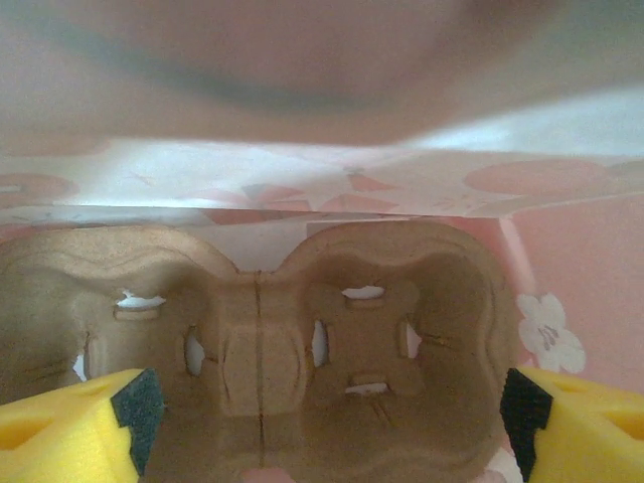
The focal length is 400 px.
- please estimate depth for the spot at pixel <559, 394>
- 2.9 in
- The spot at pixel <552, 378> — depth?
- 3.3 in
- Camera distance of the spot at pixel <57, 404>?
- 2.9 in
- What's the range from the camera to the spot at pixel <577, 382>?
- 3.2 in
